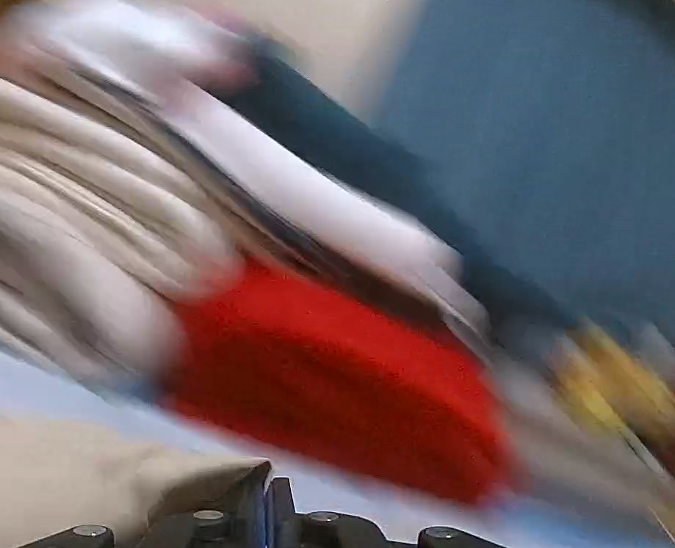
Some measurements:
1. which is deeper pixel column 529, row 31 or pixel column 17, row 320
pixel column 529, row 31
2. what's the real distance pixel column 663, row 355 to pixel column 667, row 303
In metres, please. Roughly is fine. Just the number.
0.4
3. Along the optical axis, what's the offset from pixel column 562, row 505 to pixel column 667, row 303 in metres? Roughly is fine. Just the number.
0.9
